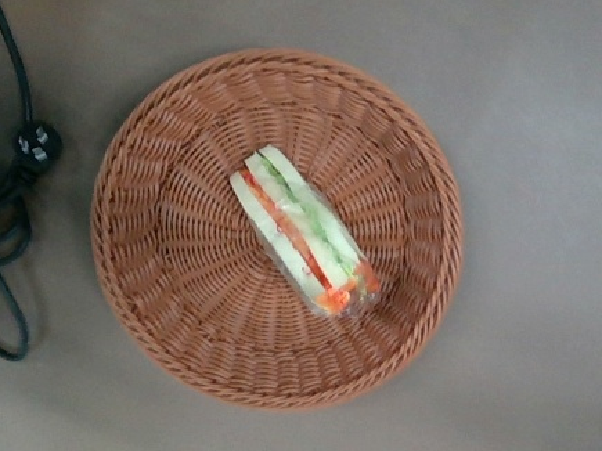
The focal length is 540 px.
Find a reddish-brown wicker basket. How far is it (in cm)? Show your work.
Pixel: (194, 287)
Edge pixels: (93, 229), (461, 229)
Size in pixels = 461 − 93 = 368 px
Real size ≈ 29.0 cm
Distance from the camera = focal length × real size ÷ size in pixels = 540 × 29.0 ÷ 368 = 42.6 cm
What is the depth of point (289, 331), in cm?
47.6
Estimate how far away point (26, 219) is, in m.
0.456
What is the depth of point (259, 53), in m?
0.395
